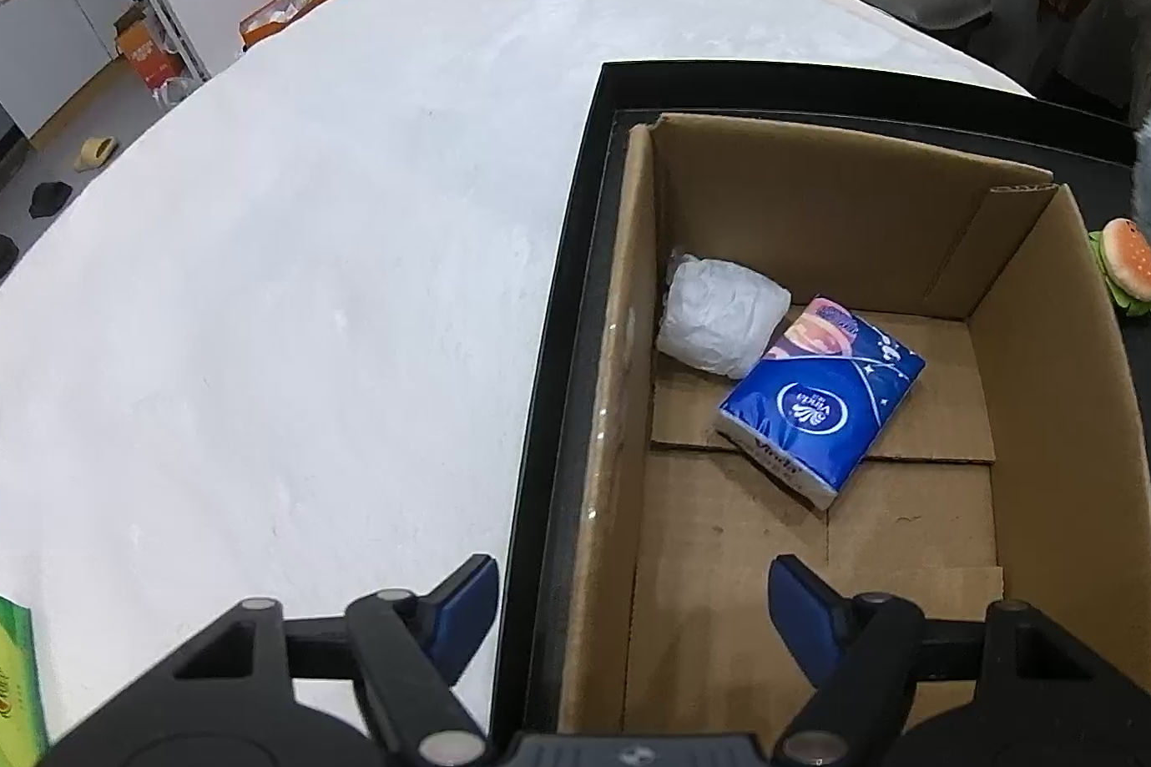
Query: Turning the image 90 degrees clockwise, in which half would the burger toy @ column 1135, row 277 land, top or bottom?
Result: bottom
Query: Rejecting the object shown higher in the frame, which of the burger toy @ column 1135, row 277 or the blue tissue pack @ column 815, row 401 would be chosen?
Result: the blue tissue pack
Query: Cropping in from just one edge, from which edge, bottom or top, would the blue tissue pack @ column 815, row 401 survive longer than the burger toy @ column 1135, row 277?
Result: top
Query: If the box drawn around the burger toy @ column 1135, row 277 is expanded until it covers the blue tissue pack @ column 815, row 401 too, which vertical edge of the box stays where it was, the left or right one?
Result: right
